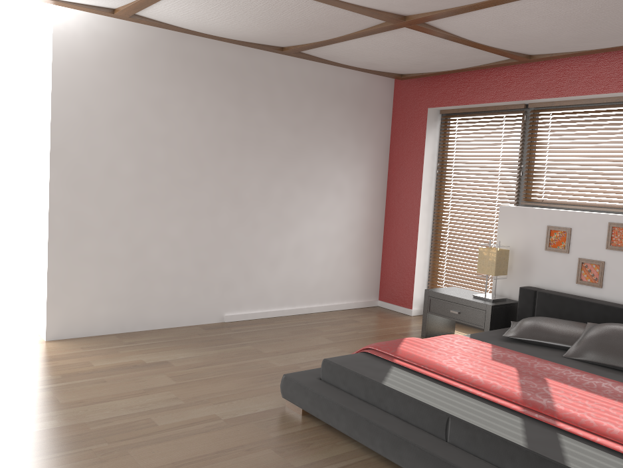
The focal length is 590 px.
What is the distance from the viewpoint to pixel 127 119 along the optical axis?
180 inches

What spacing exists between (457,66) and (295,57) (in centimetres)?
147

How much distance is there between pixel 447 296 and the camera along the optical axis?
4978 mm

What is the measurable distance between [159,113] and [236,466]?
3.01 m

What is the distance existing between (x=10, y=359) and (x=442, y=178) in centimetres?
418

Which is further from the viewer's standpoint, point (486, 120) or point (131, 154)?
point (486, 120)

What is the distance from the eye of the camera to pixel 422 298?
6112 mm

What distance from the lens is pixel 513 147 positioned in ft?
17.4

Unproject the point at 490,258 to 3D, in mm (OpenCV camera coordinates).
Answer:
(1462, 203, 4810)

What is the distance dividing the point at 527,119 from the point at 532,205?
0.77 m

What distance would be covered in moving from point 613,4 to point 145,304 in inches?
152

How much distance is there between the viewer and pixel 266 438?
298 centimetres

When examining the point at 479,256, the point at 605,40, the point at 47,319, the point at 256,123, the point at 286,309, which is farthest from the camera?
the point at 286,309

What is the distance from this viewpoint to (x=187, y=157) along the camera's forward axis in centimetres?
491

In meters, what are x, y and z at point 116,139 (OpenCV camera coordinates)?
(-1.50, -0.73, 4.54)

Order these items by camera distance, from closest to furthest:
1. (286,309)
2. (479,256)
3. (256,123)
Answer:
1. (479,256)
2. (256,123)
3. (286,309)

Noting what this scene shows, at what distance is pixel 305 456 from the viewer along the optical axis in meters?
2.81

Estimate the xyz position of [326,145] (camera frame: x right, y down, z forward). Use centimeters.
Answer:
(15, -87, 577)

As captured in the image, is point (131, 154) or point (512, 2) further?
point (131, 154)

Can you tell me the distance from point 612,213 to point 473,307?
4.20ft

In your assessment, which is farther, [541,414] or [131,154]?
[131,154]

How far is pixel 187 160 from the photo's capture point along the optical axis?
4.91 metres

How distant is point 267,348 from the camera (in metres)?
4.57
